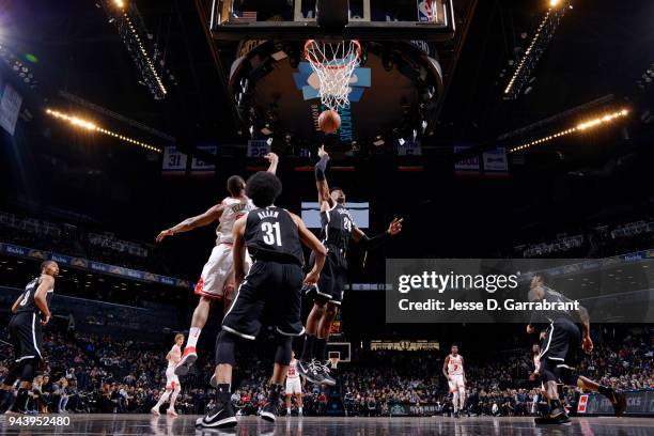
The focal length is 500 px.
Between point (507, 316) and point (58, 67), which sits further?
point (507, 316)

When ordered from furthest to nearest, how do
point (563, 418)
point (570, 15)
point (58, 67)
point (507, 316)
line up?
1. point (507, 316)
2. point (58, 67)
3. point (570, 15)
4. point (563, 418)

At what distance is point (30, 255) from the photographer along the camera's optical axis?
73.5 ft

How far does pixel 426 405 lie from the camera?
66.5ft

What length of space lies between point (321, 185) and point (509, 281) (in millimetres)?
22530

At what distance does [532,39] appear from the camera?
13.3 m

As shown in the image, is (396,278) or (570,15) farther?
(396,278)

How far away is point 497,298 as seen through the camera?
86.9 ft

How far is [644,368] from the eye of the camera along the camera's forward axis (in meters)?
19.3

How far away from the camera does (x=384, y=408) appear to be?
20000 millimetres

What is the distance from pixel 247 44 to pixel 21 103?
15010 millimetres

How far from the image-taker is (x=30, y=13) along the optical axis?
14.4 metres

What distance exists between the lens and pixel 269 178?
387 centimetres

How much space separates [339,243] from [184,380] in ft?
58.8

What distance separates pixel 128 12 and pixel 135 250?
1773 cm

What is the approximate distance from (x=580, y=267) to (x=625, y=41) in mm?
12130

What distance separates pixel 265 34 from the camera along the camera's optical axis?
5559 millimetres

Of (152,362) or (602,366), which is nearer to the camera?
(602,366)

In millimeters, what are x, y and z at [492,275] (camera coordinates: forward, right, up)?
(25766, 8494, -2941)

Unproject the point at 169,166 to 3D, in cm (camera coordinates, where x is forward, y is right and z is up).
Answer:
(2256, -710, 234)

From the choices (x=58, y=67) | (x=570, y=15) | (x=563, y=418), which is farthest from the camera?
(x=58, y=67)

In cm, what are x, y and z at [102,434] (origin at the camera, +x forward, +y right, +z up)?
(326, -146, -141)

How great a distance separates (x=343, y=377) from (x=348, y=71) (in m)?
20.0
